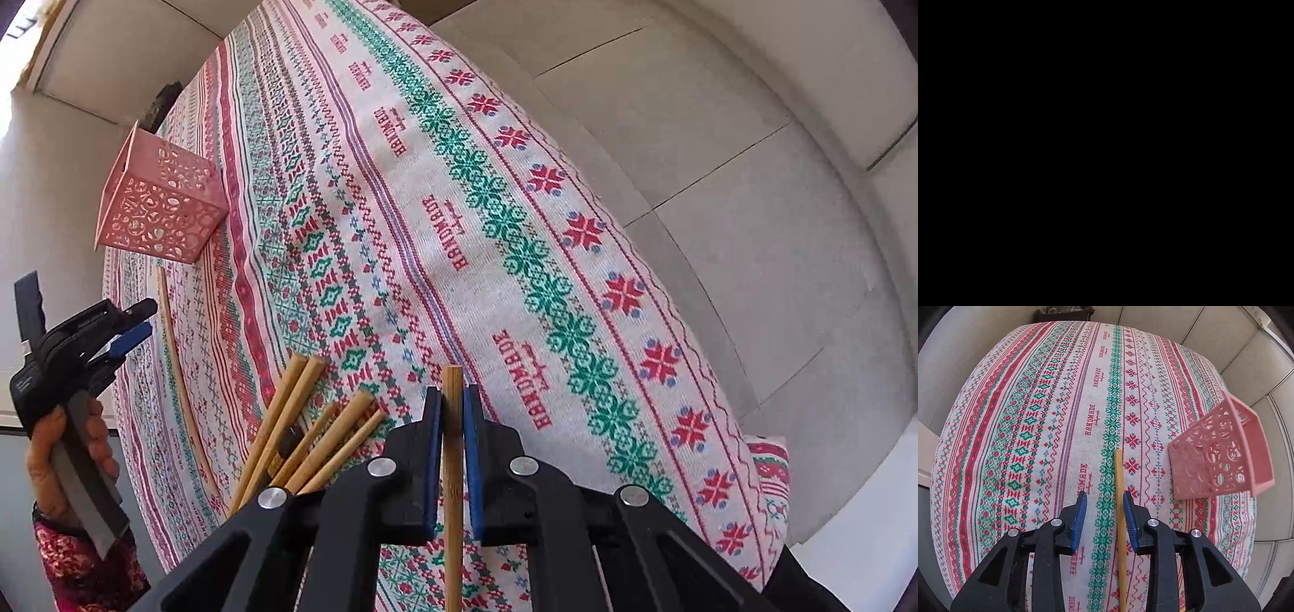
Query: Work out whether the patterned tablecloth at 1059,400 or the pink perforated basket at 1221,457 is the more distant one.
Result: the patterned tablecloth
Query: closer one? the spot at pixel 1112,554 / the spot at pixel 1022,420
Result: the spot at pixel 1112,554
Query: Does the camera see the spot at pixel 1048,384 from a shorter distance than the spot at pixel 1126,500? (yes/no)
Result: no
